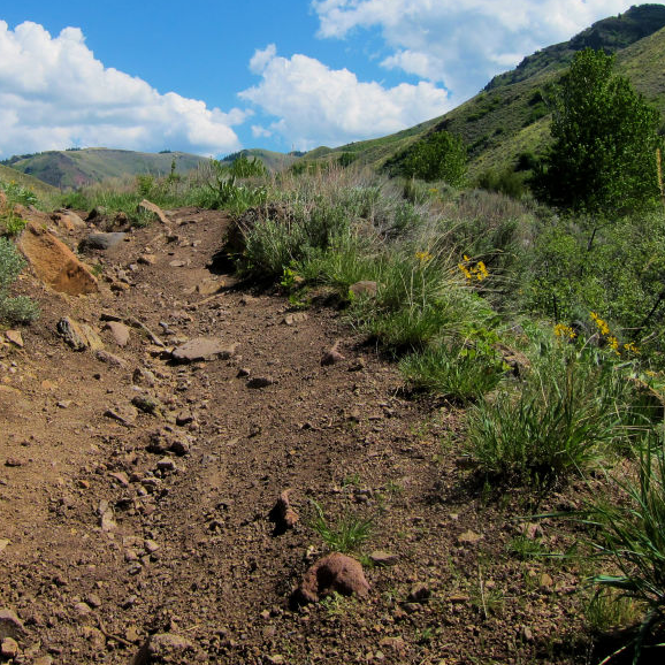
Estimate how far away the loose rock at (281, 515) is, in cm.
288.5
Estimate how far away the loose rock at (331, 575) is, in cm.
233.4
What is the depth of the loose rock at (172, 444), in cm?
387.7
